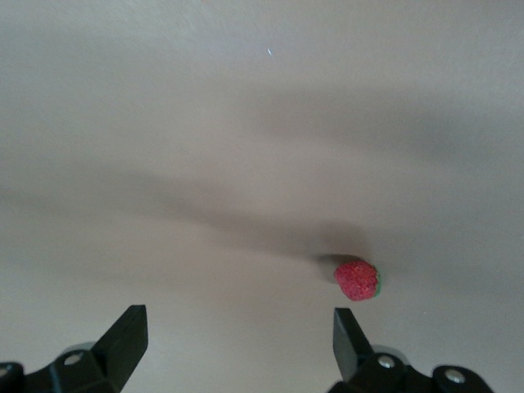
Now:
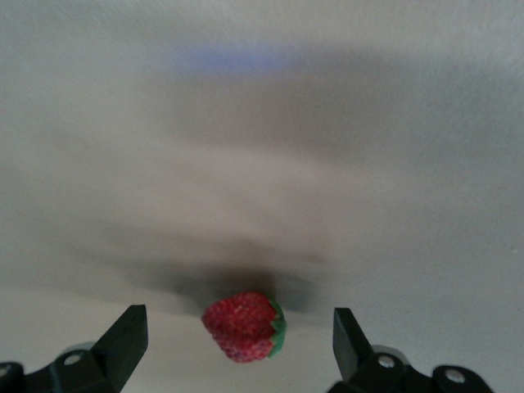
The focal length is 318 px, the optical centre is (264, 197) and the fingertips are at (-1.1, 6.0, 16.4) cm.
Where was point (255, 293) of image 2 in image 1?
[363, 260]
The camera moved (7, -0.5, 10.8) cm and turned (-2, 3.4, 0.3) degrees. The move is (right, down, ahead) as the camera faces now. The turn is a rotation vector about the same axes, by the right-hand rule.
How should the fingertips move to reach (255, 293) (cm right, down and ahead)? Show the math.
Same point in image 1: (363, 260)
Lens distortion: small
Corrected for the turn = (363, 260) rotated by (2, -3.4, -0.3) degrees = (342, 247)
Shift in x = 342 - 255 = 87 px
Pixels from centre = 342 - 264 = 78 px
Depth = (focal length * move right - pixels from centre * move ahead) / shift = (318 * 7 - 78 * 10.8) / 87 = (2226 - 842.4) / 87 = 1383.6 / 87 = 15.9 cm
Right of the camera = (x - centre x) * depth / focal length = (255 - 264) * 15.9 / 318 = -0.4 cm
Down from the camera = (y - centre y) * depth / focal length = (293 - 197) * 15.9 / 318 = 4.8 cm
Offset = (right, down, depth) - fingertips = (-0.4, 4.8, 15.9) - (-1.1, 6.0, 16.4) = (0.7, -1.2, -0.5) cm
Between the fingers? maybe
